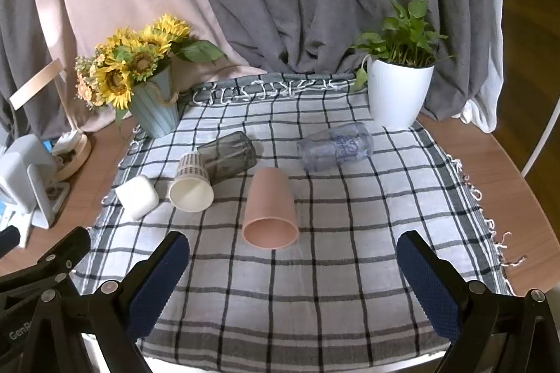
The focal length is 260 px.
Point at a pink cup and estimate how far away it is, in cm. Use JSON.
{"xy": [273, 201], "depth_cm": 33.2}
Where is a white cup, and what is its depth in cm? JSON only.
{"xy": [190, 190], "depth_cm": 38.5}
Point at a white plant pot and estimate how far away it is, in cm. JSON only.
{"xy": [397, 89], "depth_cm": 45.1}
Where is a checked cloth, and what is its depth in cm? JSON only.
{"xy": [330, 302], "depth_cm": 28.8}
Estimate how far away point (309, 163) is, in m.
0.419
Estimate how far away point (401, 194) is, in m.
0.402
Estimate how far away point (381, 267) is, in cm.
31.4
